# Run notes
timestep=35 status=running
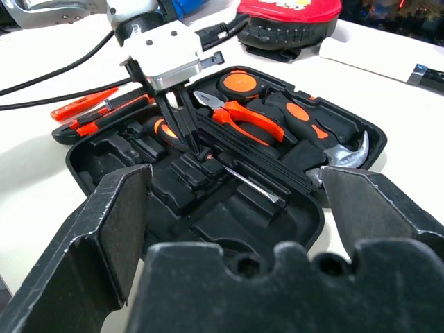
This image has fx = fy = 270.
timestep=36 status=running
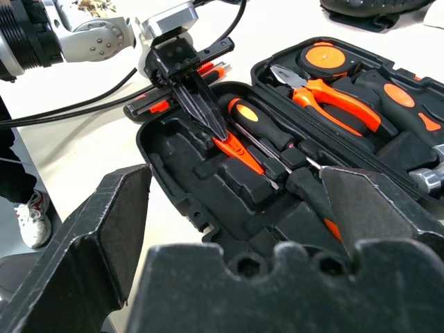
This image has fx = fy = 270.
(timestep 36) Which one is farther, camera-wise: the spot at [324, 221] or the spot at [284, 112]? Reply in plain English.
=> Of the spot at [324, 221] and the spot at [284, 112], the more remote from the camera is the spot at [284, 112].
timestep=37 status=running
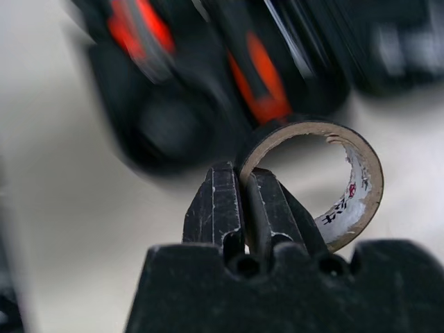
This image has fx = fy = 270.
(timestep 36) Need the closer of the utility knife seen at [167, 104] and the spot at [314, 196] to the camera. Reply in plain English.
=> Looking at the utility knife seen at [167, 104] and the spot at [314, 196], the camera sits closer to the spot at [314, 196].
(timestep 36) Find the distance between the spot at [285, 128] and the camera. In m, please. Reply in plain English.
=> The picture puts the spot at [285, 128] at a depth of 0.267 metres.
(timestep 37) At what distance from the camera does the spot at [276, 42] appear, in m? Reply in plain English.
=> Looking through the camera, the spot at [276, 42] is about 0.171 metres away.
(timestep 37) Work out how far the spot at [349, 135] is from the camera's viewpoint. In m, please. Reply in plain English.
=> The depth of the spot at [349, 135] is 0.092 metres.
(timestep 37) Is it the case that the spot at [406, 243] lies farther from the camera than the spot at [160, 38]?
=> No.
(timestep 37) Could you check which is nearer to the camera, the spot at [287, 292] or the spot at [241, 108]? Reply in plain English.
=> For the spot at [287, 292] versus the spot at [241, 108], closer to the camera is the spot at [287, 292].
